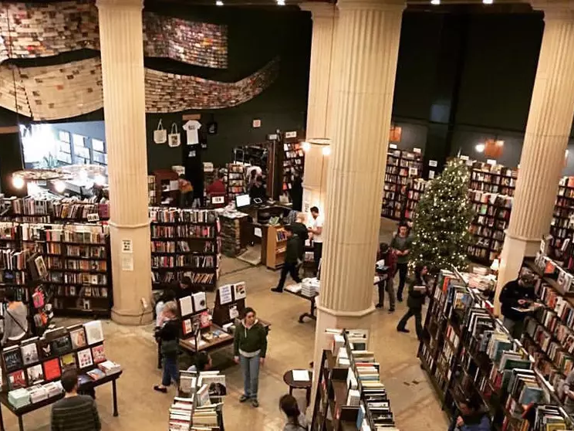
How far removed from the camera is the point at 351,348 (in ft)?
21.2

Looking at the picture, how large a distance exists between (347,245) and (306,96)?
12.6 meters

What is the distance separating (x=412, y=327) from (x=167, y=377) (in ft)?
15.6

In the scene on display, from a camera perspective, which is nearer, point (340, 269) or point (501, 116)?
point (340, 269)

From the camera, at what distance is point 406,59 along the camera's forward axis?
17.1 metres

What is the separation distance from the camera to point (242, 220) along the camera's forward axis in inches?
541

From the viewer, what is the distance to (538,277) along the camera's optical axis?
9101mm

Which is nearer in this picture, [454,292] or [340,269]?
[340,269]

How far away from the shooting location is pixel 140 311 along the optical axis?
32.6 feet

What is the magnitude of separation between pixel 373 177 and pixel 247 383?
3.41 m

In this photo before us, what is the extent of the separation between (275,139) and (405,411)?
1145 cm

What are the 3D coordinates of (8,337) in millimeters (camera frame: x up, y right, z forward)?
(-1687, -3872, 7593)

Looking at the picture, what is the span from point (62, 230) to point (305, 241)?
5.23 metres

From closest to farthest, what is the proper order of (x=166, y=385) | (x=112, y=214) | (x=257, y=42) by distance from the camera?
(x=166, y=385) → (x=112, y=214) → (x=257, y=42)

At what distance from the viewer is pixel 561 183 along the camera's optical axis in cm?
1407

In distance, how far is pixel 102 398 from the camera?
780 centimetres

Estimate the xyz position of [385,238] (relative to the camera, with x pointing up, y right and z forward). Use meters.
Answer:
(-0.62, 2.67, 15.35)

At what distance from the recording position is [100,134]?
52.6 ft

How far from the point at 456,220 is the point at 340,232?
16.6 ft

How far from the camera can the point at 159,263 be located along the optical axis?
36.5 feet

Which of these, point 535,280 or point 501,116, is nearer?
point 535,280

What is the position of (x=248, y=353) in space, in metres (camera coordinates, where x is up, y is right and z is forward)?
(-1.87, -0.52, 7.58)

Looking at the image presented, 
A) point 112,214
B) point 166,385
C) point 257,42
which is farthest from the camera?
point 257,42
